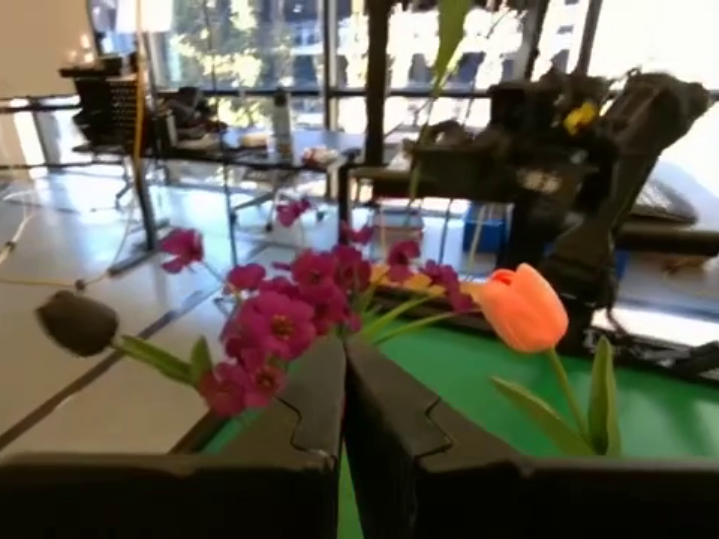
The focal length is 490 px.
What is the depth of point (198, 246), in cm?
27.4
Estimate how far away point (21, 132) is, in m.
4.085
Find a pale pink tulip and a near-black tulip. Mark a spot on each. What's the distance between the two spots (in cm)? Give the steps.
Pale pink tulip: at (520, 306), depth ~ 23.9 cm
Near-black tulip: at (78, 321), depth ~ 28.6 cm
Offset across the image ~ 24.1 cm
Depth offset = 28.6 - 23.9 = 4.7 cm
Straight-line distance = sqrt(offset across the image**2 + depth offset**2) = sqrt(24.1**2 + 4.7**2) = 24.6 cm
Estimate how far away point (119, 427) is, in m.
1.821
